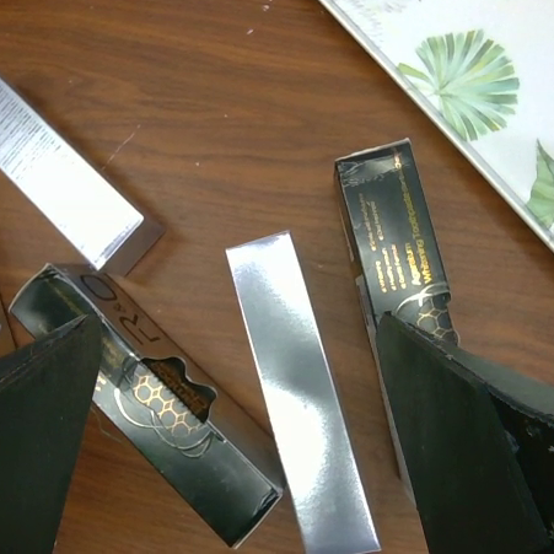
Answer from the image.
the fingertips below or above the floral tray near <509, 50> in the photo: below
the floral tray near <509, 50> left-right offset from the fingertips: 16.1 cm right
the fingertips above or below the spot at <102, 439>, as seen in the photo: above
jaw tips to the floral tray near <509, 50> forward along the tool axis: 20.1 cm
